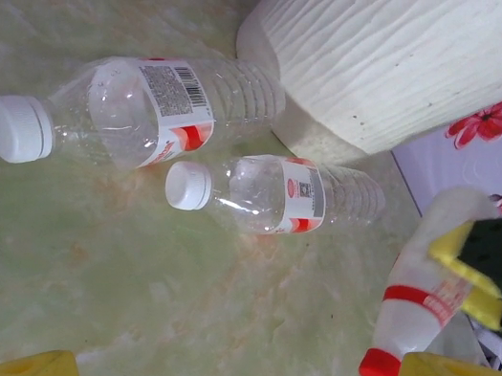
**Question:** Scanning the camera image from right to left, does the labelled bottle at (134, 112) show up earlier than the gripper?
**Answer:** No.

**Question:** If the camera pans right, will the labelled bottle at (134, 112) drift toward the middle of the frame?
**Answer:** No.

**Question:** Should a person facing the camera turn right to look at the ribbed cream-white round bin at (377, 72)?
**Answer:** No.

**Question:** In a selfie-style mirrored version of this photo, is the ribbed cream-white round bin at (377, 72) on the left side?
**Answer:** Yes.

